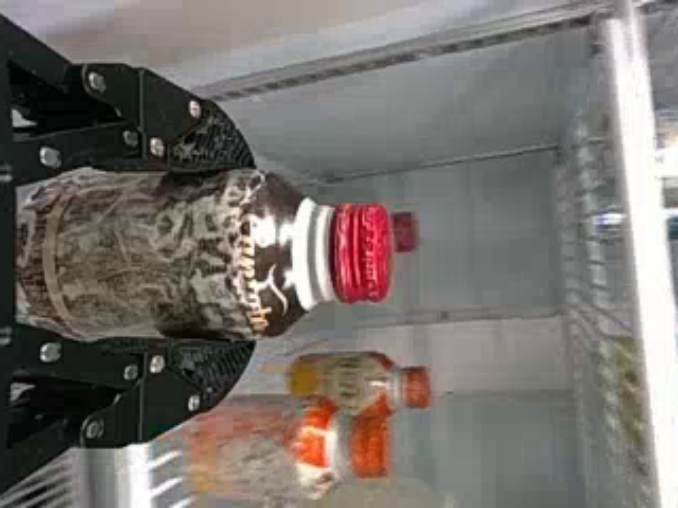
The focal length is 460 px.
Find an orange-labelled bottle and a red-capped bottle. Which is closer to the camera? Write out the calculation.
Orange-labelled bottle: pixel (359, 379), depth ≈ 40.8 cm
Red-capped bottle: pixel (193, 257), depth ≈ 14.5 cm
Compare the depths: 14.5 < 40.8
Answer: red-capped bottle
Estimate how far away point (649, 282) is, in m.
0.190
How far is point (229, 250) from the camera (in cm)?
14.2
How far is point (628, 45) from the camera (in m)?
0.194
